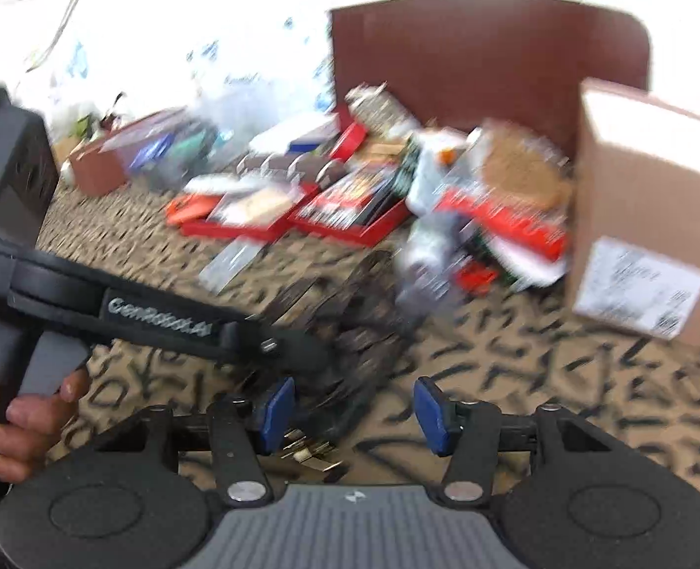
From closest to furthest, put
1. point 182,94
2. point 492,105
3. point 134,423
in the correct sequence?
point 134,423
point 492,105
point 182,94

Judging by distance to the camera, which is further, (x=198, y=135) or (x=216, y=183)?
(x=198, y=135)

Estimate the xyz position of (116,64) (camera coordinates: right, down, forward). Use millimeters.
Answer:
(-871, -829, 986)

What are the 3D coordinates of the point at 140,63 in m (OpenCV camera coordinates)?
(-0.687, -0.729, 0.902)

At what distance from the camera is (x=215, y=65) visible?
712 mm

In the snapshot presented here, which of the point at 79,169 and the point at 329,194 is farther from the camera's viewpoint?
the point at 79,169

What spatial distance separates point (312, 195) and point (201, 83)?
63.7 centimetres

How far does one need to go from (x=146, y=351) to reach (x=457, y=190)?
26.3 cm

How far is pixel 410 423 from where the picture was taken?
180 mm

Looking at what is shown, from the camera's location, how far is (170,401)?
0.656 feet

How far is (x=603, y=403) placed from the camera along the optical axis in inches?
6.42

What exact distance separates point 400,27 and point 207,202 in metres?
0.376

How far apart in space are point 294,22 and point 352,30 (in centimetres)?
13.0

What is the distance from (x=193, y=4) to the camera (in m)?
0.656

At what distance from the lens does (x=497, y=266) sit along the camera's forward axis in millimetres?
270

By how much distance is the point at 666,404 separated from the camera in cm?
14.7

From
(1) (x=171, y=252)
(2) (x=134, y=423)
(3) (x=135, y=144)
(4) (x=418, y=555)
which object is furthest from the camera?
(3) (x=135, y=144)

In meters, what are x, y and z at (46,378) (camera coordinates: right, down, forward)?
(-0.117, 0.035, 0.102)

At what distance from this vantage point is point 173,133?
52.5 centimetres

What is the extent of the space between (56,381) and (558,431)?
6.58 inches

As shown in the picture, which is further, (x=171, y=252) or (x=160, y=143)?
(x=160, y=143)

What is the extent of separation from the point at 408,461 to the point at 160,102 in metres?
1.199

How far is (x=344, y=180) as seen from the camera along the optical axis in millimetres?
401
